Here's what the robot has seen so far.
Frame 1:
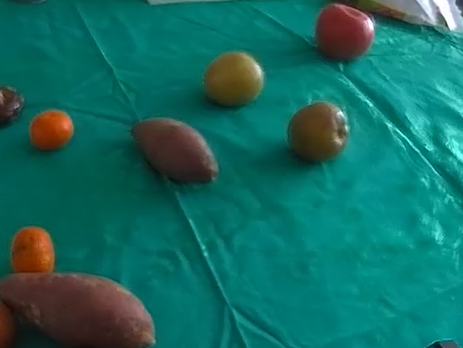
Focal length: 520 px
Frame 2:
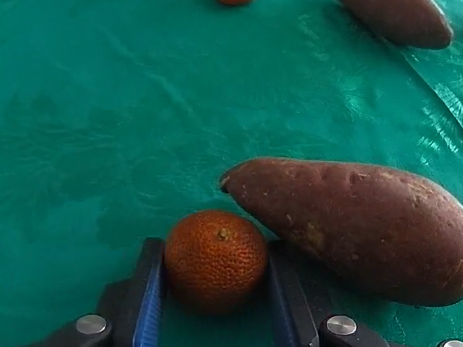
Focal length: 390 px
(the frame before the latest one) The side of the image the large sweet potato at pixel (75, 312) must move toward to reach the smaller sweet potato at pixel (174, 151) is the right.
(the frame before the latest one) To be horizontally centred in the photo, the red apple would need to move left.
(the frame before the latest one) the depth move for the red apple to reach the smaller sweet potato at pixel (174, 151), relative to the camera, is closer
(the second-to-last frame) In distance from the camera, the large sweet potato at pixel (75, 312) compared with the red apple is closer.
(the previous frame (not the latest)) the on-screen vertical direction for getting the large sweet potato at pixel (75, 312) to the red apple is up
